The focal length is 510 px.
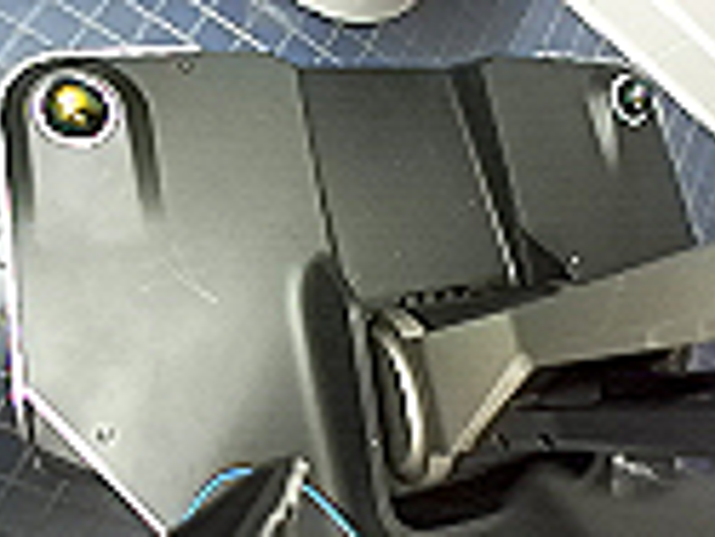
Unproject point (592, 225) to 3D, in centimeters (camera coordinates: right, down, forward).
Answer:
(23.4, -4.3, 50.6)

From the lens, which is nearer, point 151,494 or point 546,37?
point 151,494

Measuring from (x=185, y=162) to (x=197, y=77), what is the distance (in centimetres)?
7.7

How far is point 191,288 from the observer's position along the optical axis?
38.4cm

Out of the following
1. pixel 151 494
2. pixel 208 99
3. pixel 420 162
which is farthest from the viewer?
pixel 420 162

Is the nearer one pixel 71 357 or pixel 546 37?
pixel 71 357

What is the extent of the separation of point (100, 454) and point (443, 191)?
36.4 cm

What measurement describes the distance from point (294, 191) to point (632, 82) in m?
0.392

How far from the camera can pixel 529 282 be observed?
0.483m

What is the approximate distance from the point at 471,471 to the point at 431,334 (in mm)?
176

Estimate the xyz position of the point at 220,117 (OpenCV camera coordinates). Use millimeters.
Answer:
(-112, -124, 425)

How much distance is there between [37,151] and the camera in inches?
14.66

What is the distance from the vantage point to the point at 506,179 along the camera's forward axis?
1.630 ft

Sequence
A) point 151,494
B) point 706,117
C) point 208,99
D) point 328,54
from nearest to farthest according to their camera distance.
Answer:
point 151,494
point 208,99
point 328,54
point 706,117

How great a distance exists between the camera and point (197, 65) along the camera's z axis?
0.430 m

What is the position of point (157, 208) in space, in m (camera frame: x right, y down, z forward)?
(-0.151, -0.045, 0.392)

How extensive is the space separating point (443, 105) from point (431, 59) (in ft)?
1.043

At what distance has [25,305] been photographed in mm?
350

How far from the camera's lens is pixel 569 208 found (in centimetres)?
50.2

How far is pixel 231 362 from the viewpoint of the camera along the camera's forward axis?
1.238 feet

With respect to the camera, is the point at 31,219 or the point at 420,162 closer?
the point at 31,219

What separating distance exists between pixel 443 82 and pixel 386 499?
0.422 metres

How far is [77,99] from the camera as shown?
0.379m
